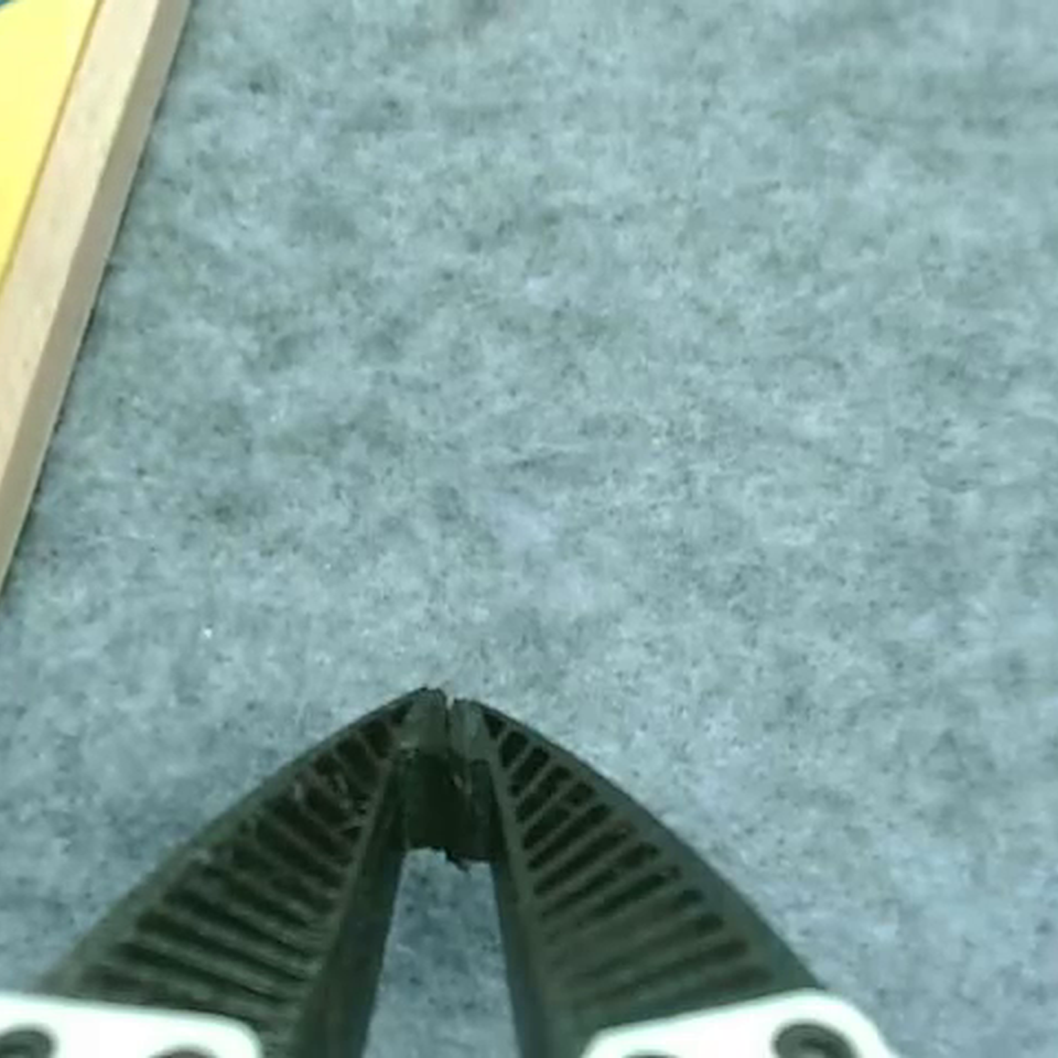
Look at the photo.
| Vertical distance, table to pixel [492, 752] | 2.7 cm |
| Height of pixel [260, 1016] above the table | 6.0 cm |
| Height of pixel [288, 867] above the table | 4.4 cm |
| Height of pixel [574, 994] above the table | 5.7 cm |
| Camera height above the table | 14.2 cm |
